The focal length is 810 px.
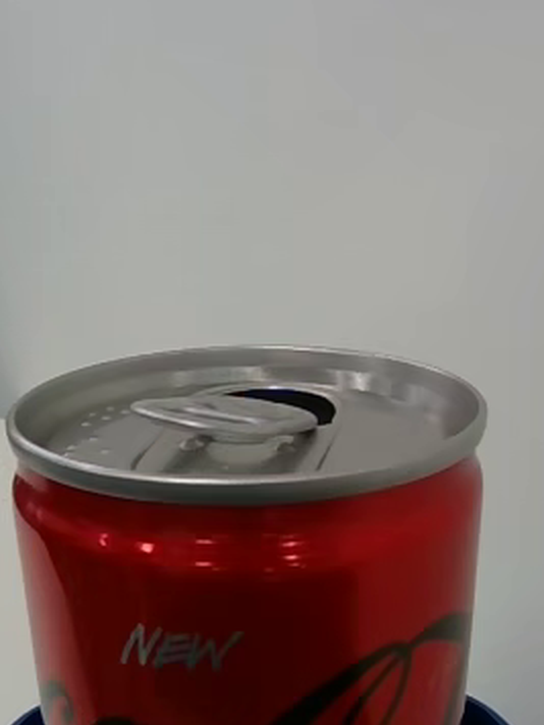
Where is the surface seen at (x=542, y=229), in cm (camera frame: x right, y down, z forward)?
(8.3, -4.1, 25.4)

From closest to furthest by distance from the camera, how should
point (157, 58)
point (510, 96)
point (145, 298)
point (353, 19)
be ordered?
point (510, 96) < point (353, 19) < point (157, 58) < point (145, 298)

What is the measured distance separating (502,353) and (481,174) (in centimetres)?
5.9

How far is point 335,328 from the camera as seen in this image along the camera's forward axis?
0.344m

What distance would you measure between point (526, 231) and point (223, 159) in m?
0.168

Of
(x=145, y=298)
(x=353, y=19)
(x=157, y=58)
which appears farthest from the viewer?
(x=145, y=298)

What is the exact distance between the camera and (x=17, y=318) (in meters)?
0.669

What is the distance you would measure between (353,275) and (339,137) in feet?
0.173

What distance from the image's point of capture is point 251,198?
0.370 metres

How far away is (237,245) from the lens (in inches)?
15.26

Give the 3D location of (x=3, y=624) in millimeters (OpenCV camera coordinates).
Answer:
(-176, 171, 507)

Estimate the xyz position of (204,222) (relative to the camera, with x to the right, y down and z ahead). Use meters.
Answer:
(-0.033, -0.068, 0.404)

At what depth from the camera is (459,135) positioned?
270 millimetres

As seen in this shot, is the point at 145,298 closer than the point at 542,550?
No

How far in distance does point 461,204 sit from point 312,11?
98 millimetres

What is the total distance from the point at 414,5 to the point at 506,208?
74 mm

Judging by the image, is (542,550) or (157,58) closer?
(542,550)

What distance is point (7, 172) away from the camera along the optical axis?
0.607m

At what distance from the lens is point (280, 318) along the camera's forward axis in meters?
0.374

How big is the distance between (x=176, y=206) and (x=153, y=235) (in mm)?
34

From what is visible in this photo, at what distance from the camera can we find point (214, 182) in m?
0.389

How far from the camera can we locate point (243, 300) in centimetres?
39.4
